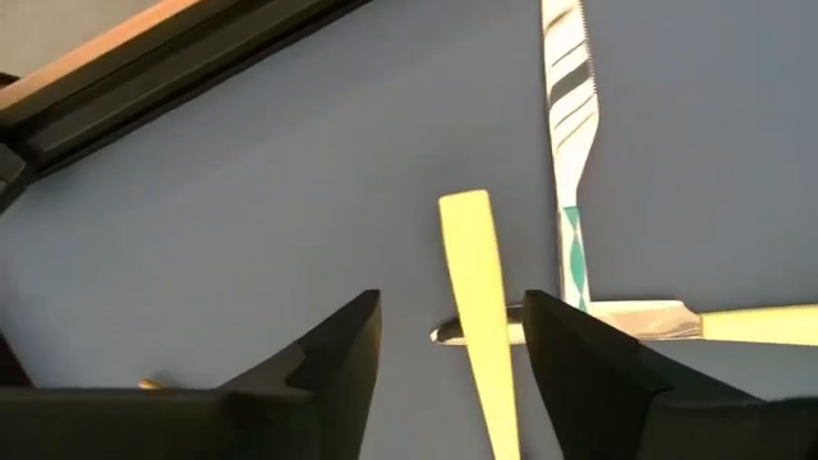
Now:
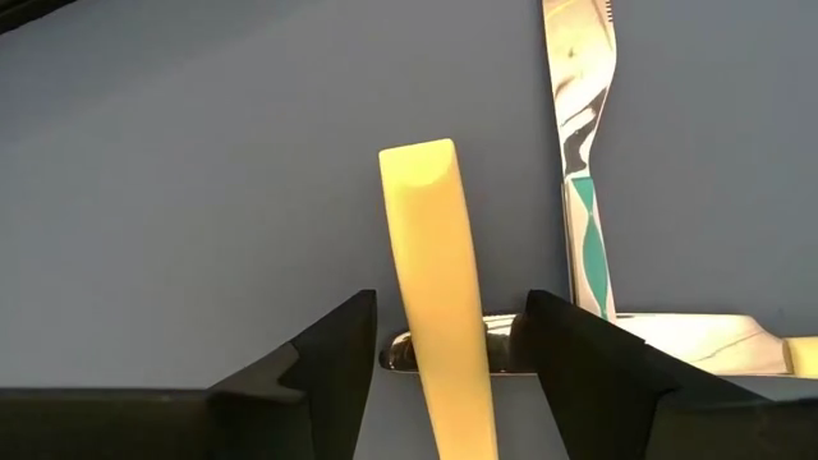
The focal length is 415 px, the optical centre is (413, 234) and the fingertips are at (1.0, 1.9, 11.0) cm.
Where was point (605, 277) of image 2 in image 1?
[584, 277]
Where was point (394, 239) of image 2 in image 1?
[449, 258]
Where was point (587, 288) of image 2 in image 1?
[571, 283]
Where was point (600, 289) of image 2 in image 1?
[580, 284]
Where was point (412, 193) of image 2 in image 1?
[461, 229]
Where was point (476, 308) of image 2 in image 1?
[502, 305]
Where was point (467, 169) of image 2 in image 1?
[495, 207]
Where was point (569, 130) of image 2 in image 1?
[562, 176]
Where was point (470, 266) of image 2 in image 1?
[499, 276]
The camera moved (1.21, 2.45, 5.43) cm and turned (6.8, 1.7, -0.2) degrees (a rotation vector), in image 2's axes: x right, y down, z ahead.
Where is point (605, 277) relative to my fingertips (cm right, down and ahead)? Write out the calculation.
In image 1: (584, 277)
Lens distortion: small
Without the rotation = (584, 277) rotated by (-6.8, -1.7, 0.2) degrees = (573, 327)
Shift in y = 327 − 277 = 50 px
Pixels from centre = 327 − 234 = 93 px
Depth = (focal length × move down − pixels from centre × move ahead) / shift = (415 × 2.45 − 93 × 5.43) / 50 = (1016.75 − 504.99) / 50 = 511.76 / 50 = 10.2 cm
Right of the camera = (x − centre x) × depth / focal length = (605 − 413) × 10.2 / 415 = 4.7 cm
Down from the camera = (y − centre y) × depth / focal length = (277 − 234) × 10.2 / 415 = 1.1 cm
From the fingertips = (right, down, depth) − fingertips = (4.7, 1.1, 10.2) − (1.0, 1.9, 11.0) = (3.7, -0.8, -0.8) cm
Would closing now pinch that exact spot? maybe
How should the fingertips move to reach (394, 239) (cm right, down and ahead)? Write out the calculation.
In image 1: (449, 258)
Lens distortion: small
Without the rotation = (449, 258) rotated by (-6.8, -1.7, 0.2) degrees = (437, 308)
Shift in y = 308 − 239 = 69 px
Pixels from centre = 308 − 234 = 74 px
Depth = (focal length × move down − pixels from centre × move ahead) / shift = (415 × 2.45 − 74 × 5.43) / 69 = (1016.75 − 401.82) / 69 = 614.93 / 69 = 8.9 cm
Right of the camera = (x − centre x) × depth / focal length = (394 − 413) × 8.9 / 415 = -0.4 cm
Down from the camera = (y − centre y) × depth / focal length = (239 − 234) × 8.9 / 415 = 0.1 cm
From the fingertips = (right, down, depth) − fingertips = (-0.4, 0.1, 8.9) − (1.0, 1.9, 11.0) = (-1.4, -1.8, -2.1) cm
Would closing now pinch that exact spot? no
